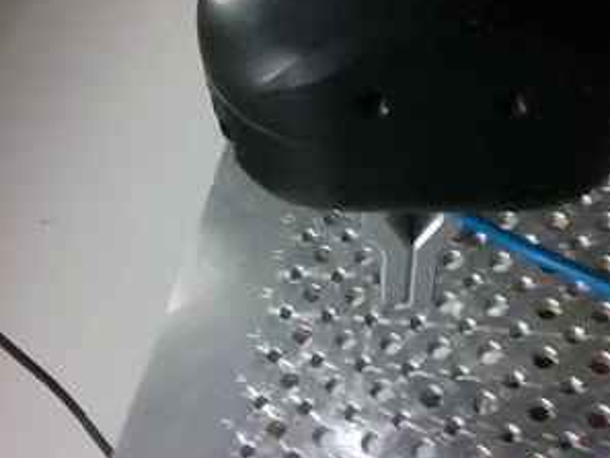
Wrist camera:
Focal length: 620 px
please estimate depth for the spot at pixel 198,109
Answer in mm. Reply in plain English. Along the camera's viewing axis, the spot at pixel 198,109 is 1474 mm out.
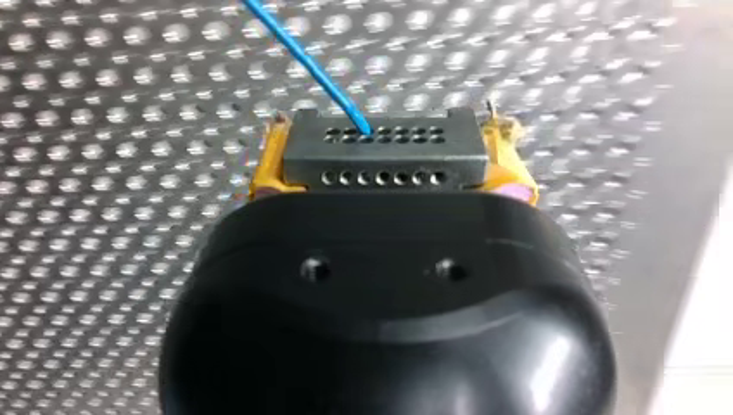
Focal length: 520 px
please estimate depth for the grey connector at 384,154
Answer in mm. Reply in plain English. Along the camera's viewing axis, the grey connector at 384,154 is 121 mm out.
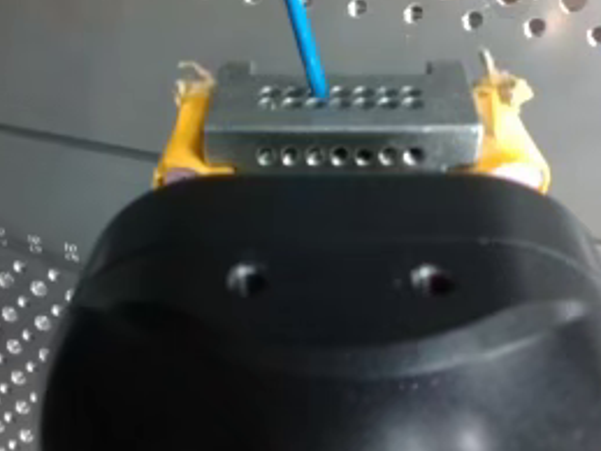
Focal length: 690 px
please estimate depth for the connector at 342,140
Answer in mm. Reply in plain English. Along the camera's viewing axis, the connector at 342,140 is 116 mm out.
